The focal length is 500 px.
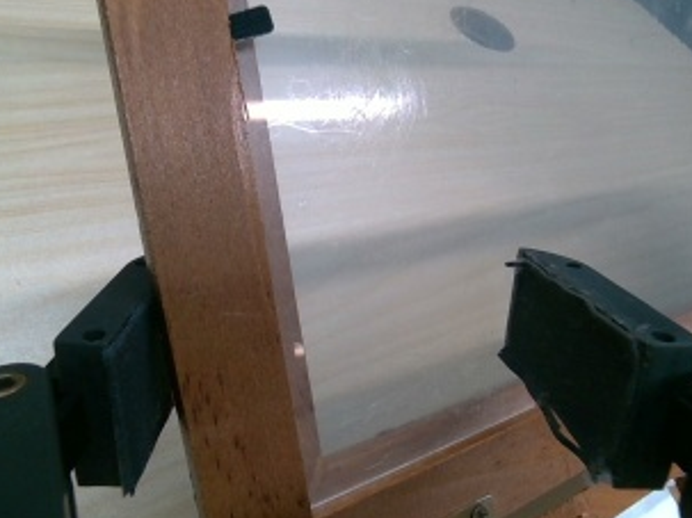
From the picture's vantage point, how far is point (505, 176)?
260 millimetres

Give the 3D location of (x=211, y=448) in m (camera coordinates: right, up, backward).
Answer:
(-0.020, -0.029, -0.073)

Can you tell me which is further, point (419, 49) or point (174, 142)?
point (419, 49)

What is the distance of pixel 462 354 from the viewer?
0.609 feet

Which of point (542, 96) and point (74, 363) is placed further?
point (542, 96)

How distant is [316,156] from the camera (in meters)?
0.218

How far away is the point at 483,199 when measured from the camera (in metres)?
0.242

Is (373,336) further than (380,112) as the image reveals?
No

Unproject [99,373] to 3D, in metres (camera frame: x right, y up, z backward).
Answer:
(-0.033, -0.015, -0.064)

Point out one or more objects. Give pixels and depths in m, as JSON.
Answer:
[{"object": "pane", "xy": [512, 131], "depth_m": 0.287}]

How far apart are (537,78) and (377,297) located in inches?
9.06

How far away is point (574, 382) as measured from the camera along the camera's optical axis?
82 millimetres

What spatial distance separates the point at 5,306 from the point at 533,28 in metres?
0.387

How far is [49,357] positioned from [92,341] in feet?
0.278

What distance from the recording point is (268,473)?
76 millimetres

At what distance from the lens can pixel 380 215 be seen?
211 millimetres

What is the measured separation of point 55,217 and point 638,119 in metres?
0.362

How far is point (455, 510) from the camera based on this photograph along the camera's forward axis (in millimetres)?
93
